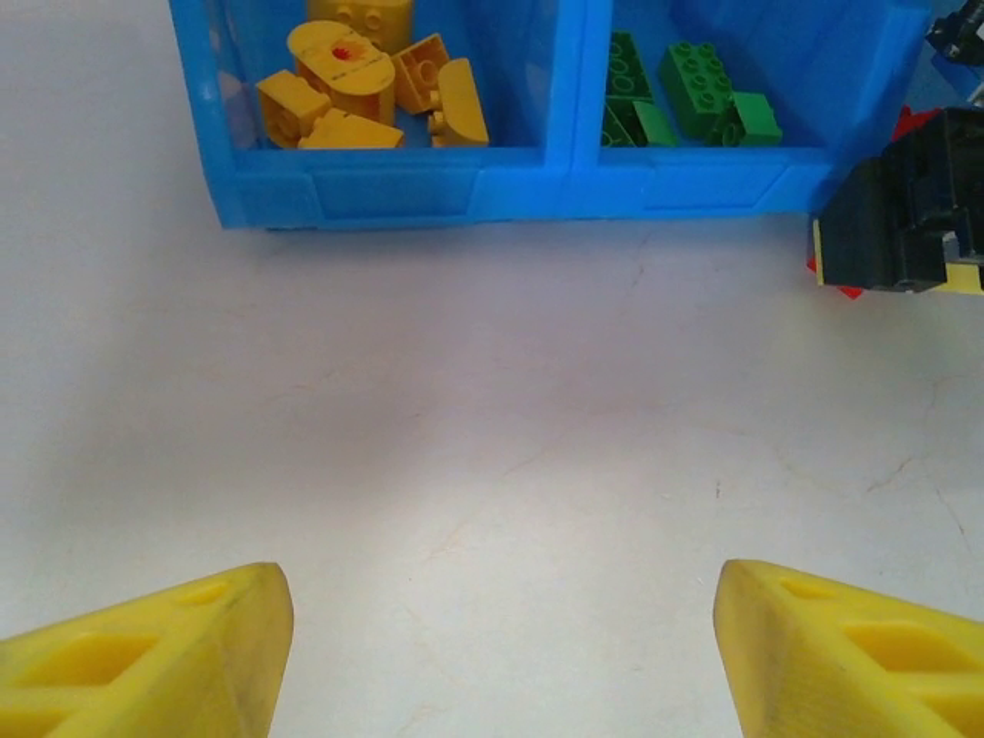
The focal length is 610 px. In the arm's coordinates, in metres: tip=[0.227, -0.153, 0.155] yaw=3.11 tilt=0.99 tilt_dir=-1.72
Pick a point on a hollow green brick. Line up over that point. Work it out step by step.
Hollow green brick: pixel (695, 80)
Spot straight below the gripper: (432, 665)
Error right in the image ≈ 0.138 m
Error up in the image ≈ 0.312 m
Image right, in the arm's axes = (cos(yaw), sin(yaw)) = (cos(3.11), sin(3.11)) = (-1.000, 0.032)
Image up, in the arm's axes = (-sin(yaw), cos(yaw)) = (-0.032, -1.000)
Move = error right × image right + error up × image up = 0.138 × (-1.000, 0.032) + 0.312 × (-0.032, -1.000) = (-0.148, -0.308) m
New position = tip + move = (0.227, -0.153) + (-0.148, -0.308) = (0.079, -0.461) m
Distance to move = √((-0.148)² + (-0.308)²) = 0.342 m
Already lined up (within 0.02 m)? 0.342 ≥ 0.02, so no
